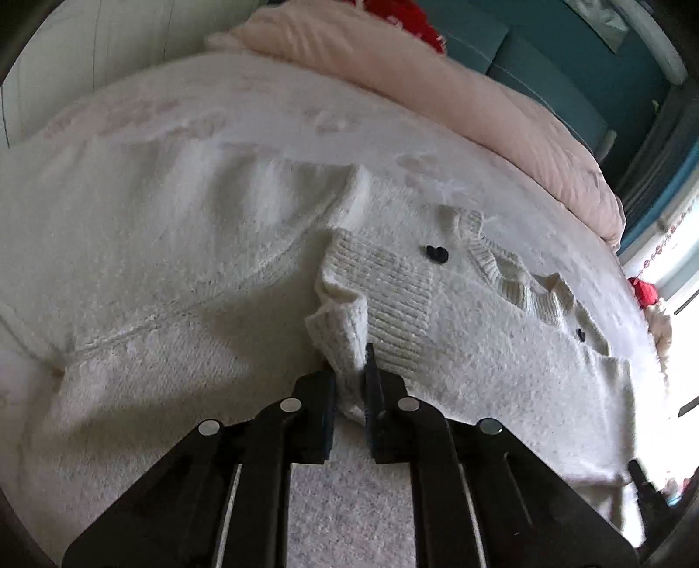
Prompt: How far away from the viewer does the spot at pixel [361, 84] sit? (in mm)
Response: about 488 mm

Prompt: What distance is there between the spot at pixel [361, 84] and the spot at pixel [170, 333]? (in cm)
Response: about 62.7 cm

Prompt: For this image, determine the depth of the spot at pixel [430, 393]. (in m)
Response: about 0.117 m

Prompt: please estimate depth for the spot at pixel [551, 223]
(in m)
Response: about 0.424 m

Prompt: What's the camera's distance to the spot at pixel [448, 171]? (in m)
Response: about 0.312 m

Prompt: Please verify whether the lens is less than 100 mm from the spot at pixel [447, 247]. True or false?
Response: false

